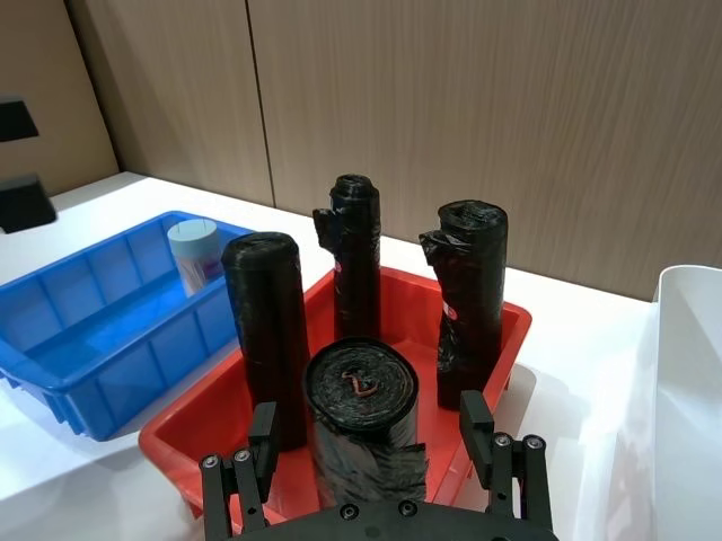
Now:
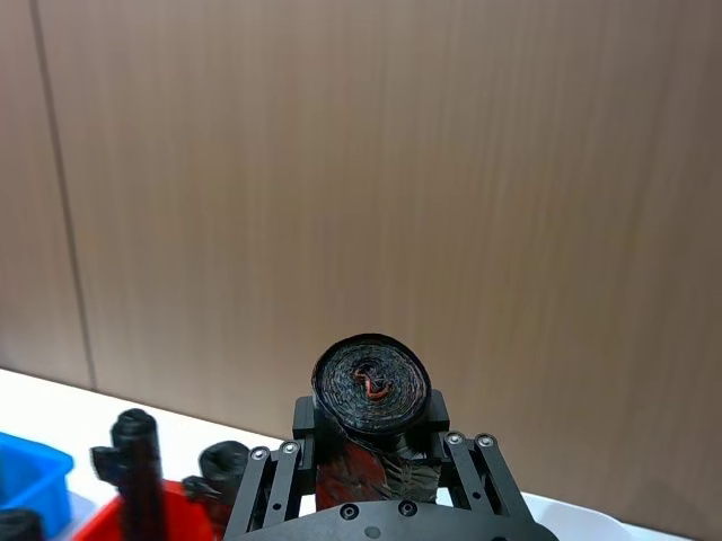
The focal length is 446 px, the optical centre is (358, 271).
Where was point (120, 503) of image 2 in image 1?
[338, 273]
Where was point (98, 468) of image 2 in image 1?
[320, 232]
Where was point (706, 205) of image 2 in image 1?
out of view
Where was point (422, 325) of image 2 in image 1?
[685, 105]
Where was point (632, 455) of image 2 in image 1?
out of view
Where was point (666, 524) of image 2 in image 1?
out of view
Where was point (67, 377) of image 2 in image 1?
[251, 195]
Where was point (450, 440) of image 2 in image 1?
on the gripper
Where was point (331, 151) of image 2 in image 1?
out of view
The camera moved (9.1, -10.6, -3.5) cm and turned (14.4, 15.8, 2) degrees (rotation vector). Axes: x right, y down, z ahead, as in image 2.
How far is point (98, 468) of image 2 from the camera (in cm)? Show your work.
In image 1: (320, 232)
Lens distortion: small
Corrected for the turn = (320, 232) rotated by (-14.4, -15.8, -2) degrees = (189, 350)
Shift in y = 350 - 468 = -118 px
Pixels from centre = 350 - 271 = 79 px
Depth = (focal length × move down - pixels from centre × move ahead) / shift = (446 × (-10.6) - 79 × (-3.5)) / (-118) = (-4727.6 - (-276.5)) / (-118) = -4451.1 / (-118) = 37.7 cm
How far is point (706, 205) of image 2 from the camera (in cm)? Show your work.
In image 1: out of view, so can't triangulate
Depth by eye ≈ 39.8 cm
